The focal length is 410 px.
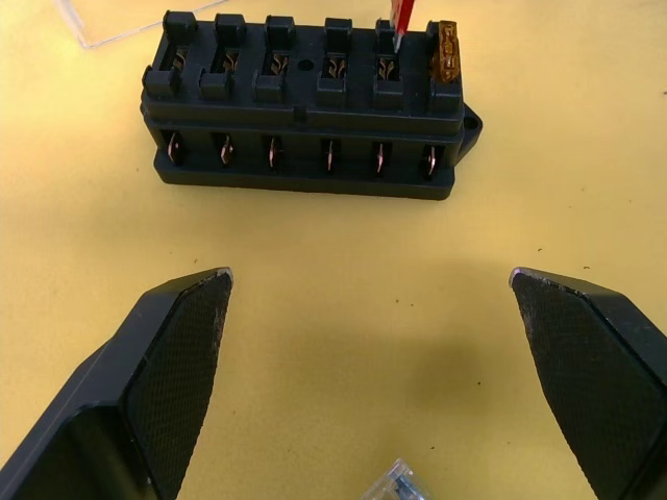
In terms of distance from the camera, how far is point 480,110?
0.137 metres

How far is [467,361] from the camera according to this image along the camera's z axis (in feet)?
0.337

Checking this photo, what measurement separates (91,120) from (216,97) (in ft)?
0.204

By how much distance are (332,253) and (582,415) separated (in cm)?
7.1

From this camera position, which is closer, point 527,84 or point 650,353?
point 650,353

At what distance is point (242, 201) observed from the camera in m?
0.128

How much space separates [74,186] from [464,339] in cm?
12.6

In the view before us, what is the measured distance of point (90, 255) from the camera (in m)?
0.119

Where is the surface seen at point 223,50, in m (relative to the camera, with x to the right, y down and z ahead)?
(-0.032, -0.057, 0.118)

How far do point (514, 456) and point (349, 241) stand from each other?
6.8 cm

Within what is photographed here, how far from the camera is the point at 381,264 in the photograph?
0.117m

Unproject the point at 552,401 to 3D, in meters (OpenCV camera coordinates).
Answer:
(0.045, 0.031, 0.082)

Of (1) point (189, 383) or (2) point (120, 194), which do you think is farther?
(2) point (120, 194)

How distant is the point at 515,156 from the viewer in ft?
0.429

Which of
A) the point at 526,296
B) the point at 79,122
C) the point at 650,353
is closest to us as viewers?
the point at 650,353

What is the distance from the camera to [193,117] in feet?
0.362

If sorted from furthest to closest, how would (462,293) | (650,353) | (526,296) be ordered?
(462,293)
(526,296)
(650,353)

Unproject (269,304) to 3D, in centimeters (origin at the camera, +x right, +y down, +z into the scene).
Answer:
(-1.7, 1.6, 11.2)

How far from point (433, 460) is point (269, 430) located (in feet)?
0.129

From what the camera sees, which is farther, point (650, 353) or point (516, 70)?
point (516, 70)

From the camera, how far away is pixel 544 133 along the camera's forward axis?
5.26 inches

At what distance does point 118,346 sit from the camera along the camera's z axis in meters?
0.063

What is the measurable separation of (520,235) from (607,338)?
5.7cm
